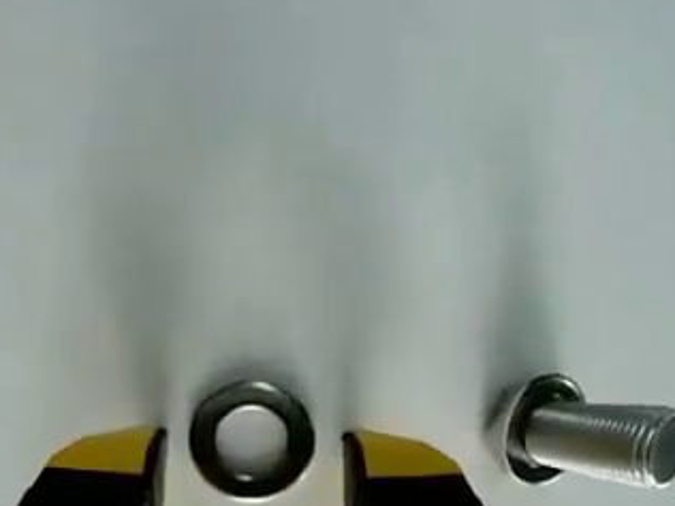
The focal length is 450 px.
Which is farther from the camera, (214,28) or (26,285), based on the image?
(214,28)

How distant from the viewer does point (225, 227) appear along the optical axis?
0.432 ft

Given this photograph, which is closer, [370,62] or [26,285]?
[26,285]

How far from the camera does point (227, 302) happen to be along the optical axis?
0.127 metres

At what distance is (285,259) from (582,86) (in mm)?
158

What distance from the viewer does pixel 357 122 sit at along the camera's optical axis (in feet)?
0.488

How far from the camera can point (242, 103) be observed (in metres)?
0.143

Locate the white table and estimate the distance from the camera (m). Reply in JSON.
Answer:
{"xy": [389, 101], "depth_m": 0.153}

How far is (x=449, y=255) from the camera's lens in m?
0.143

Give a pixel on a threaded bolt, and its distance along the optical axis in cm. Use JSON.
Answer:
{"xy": [592, 440], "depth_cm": 9.1}

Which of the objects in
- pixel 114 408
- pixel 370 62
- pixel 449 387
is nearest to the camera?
pixel 114 408

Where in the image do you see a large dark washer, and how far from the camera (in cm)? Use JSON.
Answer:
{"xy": [250, 436], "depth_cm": 11.9}

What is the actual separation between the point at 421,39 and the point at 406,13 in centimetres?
1.4

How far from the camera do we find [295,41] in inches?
6.02

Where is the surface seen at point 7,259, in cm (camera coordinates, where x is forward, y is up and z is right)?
(11.5, -0.3, -10.3)

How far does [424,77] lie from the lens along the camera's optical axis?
159mm

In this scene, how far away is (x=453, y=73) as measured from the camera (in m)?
0.163

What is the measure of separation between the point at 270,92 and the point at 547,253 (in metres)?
0.112

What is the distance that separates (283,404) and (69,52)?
0.479 feet

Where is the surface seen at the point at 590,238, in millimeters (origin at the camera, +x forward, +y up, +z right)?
(158, 5, 100)
